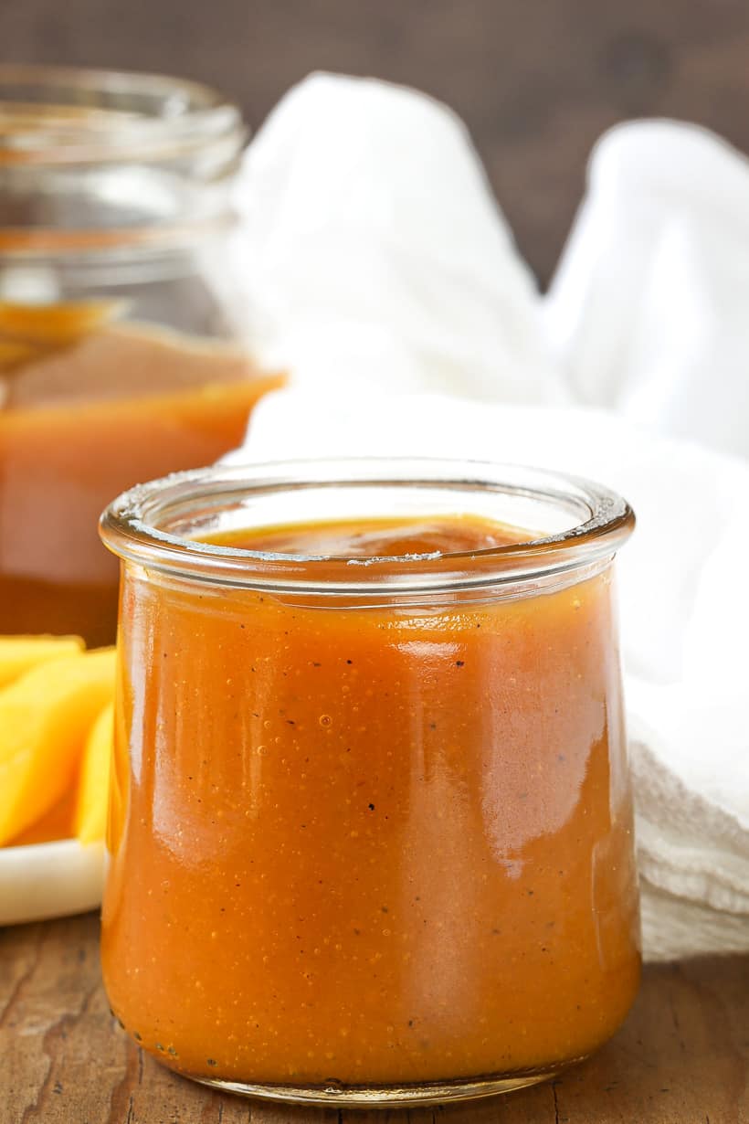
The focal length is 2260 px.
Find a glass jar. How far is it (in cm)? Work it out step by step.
Position in the image: (367, 783)
Opposite edges: (363, 460), (376, 1103)
Size in pixels = √((376 - 363)² + (1103 - 460)²) = 643 px
Real size ≈ 8.5 cm
Depth = focal length × real size / size in pixels = 2260 × 8.5 / 643 = 29.9 cm
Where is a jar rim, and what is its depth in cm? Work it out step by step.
Position in the image: (361, 575)
Opposite edges: (100, 525), (630, 525)
Size in pixels = 630 - 100 = 530 px
Real size ≈ 7.2 cm
Depth = focal length × real size / size in pixels = 2260 × 7.2 / 530 = 30.7 cm
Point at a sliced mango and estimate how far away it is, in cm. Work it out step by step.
Position in the image: (96, 779)
Opposite edges: (87, 842), (108, 703)
Size in pixels = √((108 - 87)² + (842 - 703)²) = 141 px
Real size ≈ 2.3 cm
Depth = focal length × real size / size in pixels = 2260 × 2.3 / 141 = 36.9 cm
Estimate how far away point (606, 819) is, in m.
0.312
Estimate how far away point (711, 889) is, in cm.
34.8
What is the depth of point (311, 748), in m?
0.292
